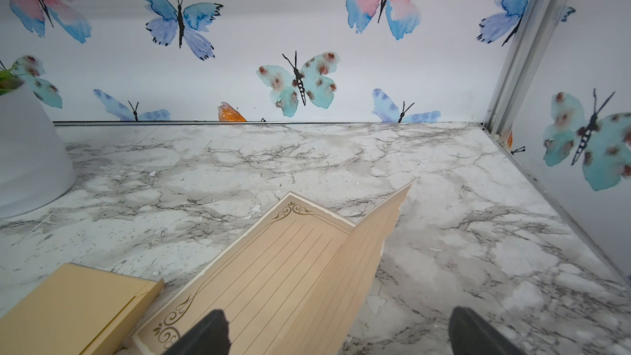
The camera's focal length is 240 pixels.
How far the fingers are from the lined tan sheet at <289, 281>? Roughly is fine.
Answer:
around 5 inches
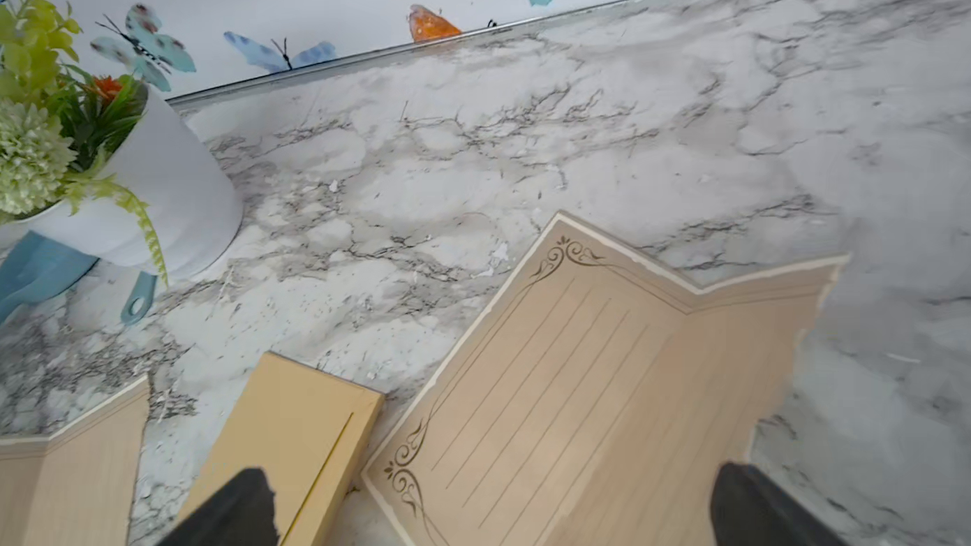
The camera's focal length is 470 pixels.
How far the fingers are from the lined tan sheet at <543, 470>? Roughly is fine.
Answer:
around 6 inches
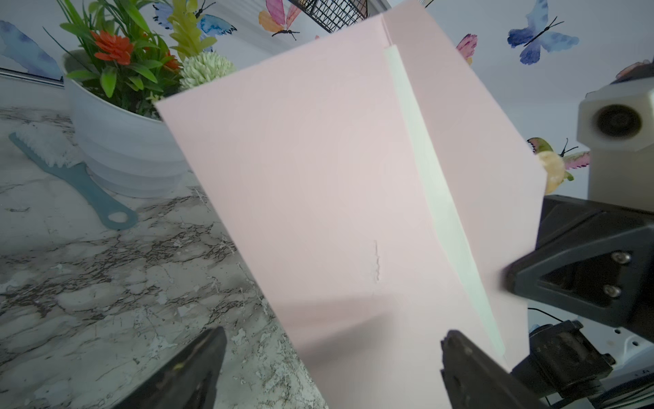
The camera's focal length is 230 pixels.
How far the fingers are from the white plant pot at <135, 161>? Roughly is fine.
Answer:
around 10 inches
